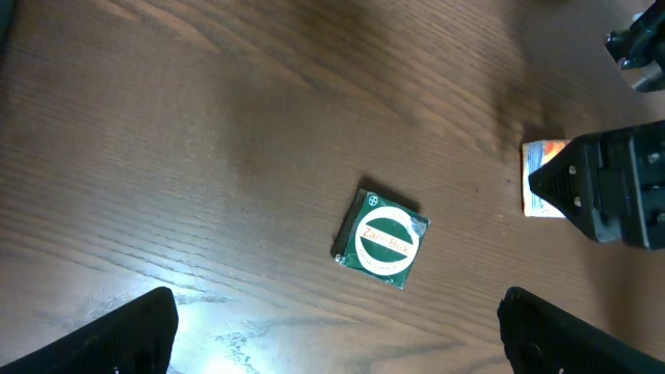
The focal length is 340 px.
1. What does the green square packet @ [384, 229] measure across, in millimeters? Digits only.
65
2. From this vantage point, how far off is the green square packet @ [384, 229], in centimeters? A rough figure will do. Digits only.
27
